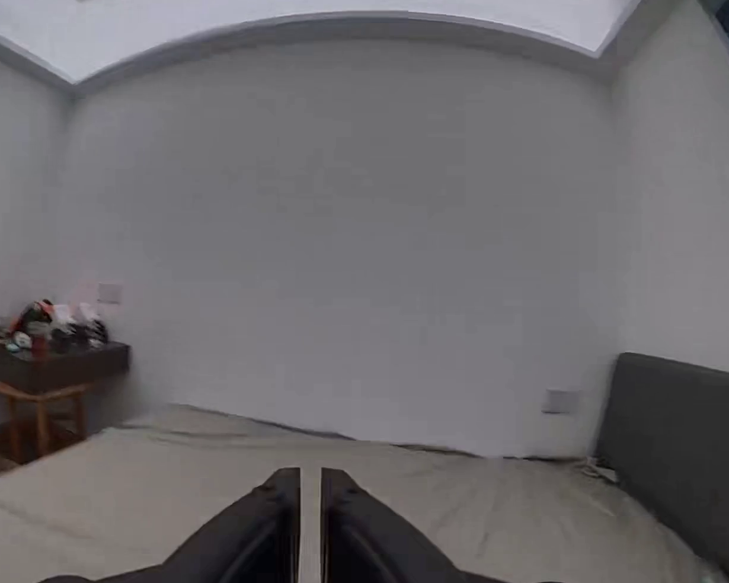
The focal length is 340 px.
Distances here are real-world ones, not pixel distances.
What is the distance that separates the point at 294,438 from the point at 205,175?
1229 mm

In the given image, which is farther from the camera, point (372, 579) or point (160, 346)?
point (160, 346)

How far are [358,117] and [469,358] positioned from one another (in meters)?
1.11

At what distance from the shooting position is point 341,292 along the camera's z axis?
132.0 cm

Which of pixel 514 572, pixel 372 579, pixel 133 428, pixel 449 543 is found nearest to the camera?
pixel 372 579

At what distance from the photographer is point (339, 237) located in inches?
52.52

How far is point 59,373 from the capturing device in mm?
907

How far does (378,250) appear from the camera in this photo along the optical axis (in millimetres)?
1323

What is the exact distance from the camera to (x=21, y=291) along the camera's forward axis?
4.150 ft

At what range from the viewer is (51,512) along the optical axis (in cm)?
40.2

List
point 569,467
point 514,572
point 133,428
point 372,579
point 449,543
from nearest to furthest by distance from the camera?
point 372,579, point 514,572, point 449,543, point 133,428, point 569,467

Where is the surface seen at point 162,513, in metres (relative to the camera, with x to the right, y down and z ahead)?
(-0.462, 0.520, 0.572)

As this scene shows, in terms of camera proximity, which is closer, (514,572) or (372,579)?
(372,579)

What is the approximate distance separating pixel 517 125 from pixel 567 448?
4.690 ft

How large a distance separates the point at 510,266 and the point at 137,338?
1701mm

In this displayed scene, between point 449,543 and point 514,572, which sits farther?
point 449,543

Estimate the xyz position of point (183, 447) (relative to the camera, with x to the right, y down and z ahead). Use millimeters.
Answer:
(-601, 520, 934)

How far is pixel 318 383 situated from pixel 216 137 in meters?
1.23

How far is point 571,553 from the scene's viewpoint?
1.931 feet

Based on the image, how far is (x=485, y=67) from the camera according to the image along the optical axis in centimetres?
135.6

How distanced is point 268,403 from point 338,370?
13.09 inches

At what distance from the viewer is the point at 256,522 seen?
0.07 meters

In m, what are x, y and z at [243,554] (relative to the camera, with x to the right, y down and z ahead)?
(-0.026, 0.061, 0.058)
